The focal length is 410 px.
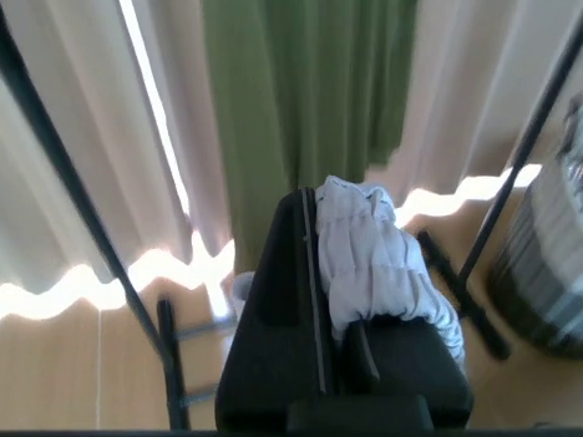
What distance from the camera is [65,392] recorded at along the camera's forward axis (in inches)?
34.83

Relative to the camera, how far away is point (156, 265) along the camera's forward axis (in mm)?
1044

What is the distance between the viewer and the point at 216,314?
0.985 metres

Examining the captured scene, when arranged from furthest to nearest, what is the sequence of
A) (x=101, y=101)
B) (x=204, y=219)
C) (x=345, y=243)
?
(x=204, y=219), (x=101, y=101), (x=345, y=243)

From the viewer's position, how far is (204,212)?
0.935 meters

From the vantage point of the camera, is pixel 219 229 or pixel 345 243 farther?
pixel 219 229

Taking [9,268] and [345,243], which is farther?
[9,268]

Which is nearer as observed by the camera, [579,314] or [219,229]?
[579,314]

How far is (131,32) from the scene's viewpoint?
0.631 m

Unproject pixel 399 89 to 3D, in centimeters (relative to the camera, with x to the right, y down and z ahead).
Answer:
(17.8, -21.6, 67.4)

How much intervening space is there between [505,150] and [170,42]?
2.917ft

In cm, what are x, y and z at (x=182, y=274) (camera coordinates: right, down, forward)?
(-28.5, 14.6, 104.3)

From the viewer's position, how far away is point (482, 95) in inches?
37.01

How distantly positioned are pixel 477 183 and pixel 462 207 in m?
0.087

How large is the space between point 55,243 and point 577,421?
47.58 inches

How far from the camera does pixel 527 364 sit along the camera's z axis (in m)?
0.903

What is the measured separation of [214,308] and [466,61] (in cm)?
80.6

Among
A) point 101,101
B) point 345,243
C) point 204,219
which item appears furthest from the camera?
point 204,219

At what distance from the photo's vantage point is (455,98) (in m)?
0.935

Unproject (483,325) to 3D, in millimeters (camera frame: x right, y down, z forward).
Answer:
(450, 252, 947)

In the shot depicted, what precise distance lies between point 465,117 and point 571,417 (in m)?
0.694

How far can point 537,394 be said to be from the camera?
0.861 m

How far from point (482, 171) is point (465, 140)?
0.157 meters
